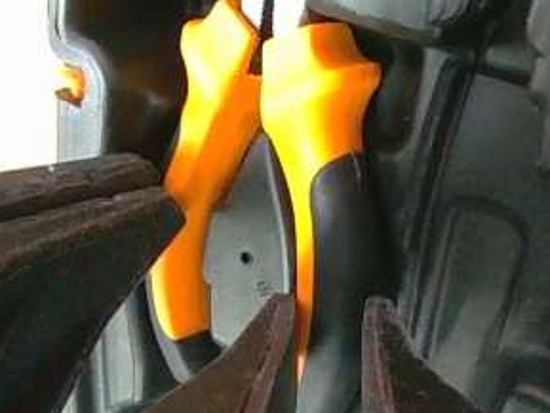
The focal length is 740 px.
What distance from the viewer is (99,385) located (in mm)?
201

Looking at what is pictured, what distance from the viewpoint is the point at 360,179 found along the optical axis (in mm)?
140

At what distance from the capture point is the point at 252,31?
14.0 cm

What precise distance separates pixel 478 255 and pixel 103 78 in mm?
83

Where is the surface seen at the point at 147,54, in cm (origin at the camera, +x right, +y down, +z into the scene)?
(-2.6, -3.2, 16.0)

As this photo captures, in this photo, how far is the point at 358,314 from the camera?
14.4 centimetres

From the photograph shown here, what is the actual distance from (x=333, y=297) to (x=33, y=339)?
0.06 m

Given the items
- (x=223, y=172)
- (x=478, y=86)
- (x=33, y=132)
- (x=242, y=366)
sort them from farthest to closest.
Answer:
1. (x=33, y=132)
2. (x=223, y=172)
3. (x=478, y=86)
4. (x=242, y=366)

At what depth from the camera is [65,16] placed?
15.6cm

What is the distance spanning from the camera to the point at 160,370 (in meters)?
0.18

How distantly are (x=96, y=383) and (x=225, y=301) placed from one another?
0.05 m

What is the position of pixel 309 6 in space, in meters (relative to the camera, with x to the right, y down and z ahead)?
(0.006, -0.034, 0.128)

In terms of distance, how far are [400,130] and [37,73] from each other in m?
0.13

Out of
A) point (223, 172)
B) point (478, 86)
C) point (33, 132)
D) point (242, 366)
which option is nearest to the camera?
point (242, 366)

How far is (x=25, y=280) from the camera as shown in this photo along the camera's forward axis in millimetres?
134

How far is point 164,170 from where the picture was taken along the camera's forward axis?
0.17m

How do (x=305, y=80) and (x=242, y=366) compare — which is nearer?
(x=242, y=366)

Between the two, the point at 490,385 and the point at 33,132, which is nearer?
the point at 490,385

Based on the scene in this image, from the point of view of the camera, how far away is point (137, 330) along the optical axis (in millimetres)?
182

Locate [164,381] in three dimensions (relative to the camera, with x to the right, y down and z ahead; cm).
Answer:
(-2.7, 4.3, 18.6)

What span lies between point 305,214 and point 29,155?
0.419 ft

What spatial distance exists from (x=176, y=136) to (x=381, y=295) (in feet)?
0.18
